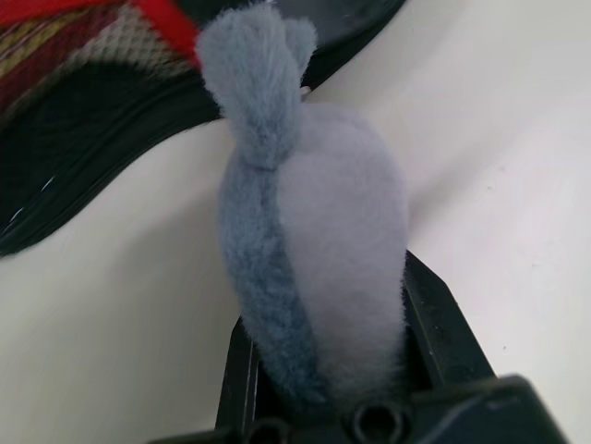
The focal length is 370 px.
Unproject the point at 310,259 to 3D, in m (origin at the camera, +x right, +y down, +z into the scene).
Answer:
(0.003, 0.006, 0.057)

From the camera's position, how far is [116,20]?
0.436 feet

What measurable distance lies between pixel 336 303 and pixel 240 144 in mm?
30

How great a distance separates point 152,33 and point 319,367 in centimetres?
13.4

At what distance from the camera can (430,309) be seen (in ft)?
0.207

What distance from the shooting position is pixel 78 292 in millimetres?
132

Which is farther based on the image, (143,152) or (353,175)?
(143,152)

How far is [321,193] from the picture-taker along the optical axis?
0.058 m

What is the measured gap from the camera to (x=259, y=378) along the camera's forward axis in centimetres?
6.0

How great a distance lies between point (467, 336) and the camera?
5.9cm

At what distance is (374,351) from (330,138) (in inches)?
1.44

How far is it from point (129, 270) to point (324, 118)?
104 millimetres

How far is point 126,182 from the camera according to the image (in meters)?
0.136

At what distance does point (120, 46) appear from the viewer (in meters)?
0.134

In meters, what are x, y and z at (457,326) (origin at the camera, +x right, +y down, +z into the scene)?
(0.028, 0.017, 0.061)

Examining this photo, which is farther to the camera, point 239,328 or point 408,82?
point 408,82

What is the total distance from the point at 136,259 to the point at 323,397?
10.0cm

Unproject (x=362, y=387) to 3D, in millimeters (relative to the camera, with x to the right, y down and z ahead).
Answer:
(12, 27, 60)

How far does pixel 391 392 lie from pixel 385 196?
33 millimetres

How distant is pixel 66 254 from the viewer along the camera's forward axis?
13.1 centimetres

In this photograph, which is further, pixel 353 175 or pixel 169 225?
pixel 169 225
